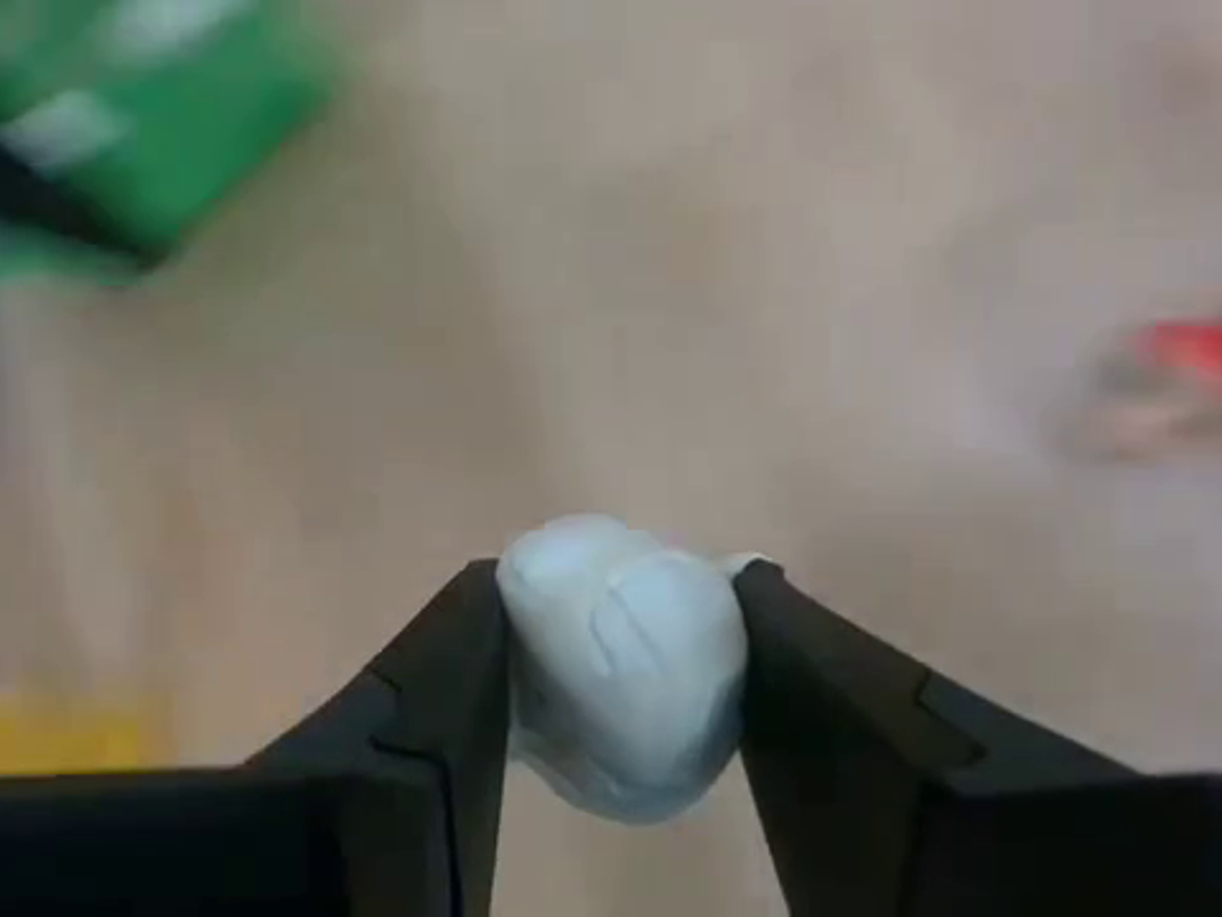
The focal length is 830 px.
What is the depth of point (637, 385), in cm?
24.4
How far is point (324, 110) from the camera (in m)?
0.30
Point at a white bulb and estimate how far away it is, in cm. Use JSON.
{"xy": [617, 661], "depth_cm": 8.4}
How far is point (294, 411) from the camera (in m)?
0.30
